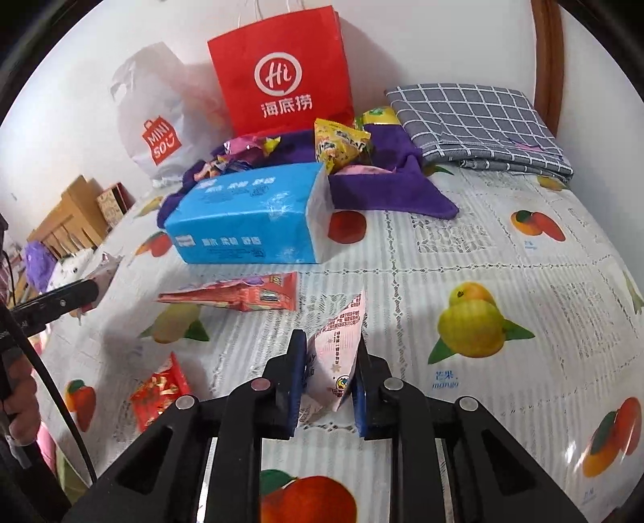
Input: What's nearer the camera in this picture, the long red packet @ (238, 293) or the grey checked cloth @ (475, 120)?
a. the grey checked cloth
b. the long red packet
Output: b
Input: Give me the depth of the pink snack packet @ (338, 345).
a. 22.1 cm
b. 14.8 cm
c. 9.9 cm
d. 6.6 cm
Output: c
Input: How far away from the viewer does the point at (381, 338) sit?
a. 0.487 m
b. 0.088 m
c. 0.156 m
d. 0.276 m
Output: c
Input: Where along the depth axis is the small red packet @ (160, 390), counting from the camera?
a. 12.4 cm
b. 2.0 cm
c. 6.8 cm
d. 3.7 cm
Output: a
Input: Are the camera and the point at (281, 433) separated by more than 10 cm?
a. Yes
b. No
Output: b
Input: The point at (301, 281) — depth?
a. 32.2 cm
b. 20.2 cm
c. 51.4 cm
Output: b
